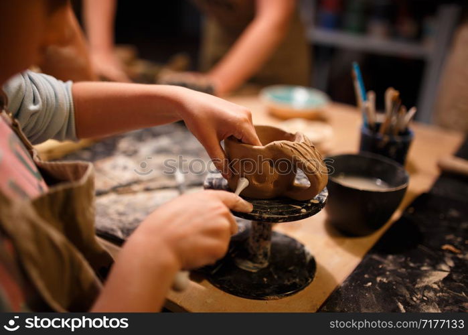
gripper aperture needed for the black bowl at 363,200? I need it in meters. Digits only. 0.119
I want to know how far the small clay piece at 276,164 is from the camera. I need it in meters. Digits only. 0.670
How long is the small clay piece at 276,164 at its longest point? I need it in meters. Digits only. 0.118
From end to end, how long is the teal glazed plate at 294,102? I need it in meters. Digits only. 0.150
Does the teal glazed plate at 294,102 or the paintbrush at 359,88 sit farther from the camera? teal glazed plate
